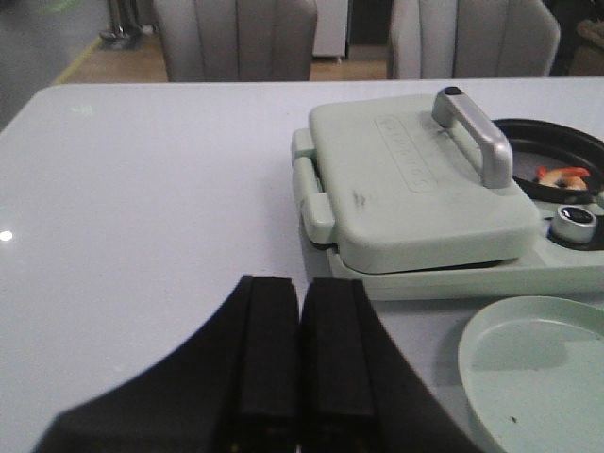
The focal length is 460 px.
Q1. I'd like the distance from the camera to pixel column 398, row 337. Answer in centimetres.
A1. The depth is 39.7 centimetres.

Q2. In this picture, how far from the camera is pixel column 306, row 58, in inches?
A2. 58.0 inches or so.

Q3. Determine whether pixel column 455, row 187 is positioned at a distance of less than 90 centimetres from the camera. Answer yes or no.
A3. yes

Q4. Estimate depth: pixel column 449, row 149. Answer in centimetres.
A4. Roughly 45.1 centimetres.

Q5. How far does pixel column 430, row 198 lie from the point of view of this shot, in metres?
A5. Roughly 0.395 metres.

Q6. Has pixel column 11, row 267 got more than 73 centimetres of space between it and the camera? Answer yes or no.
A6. no

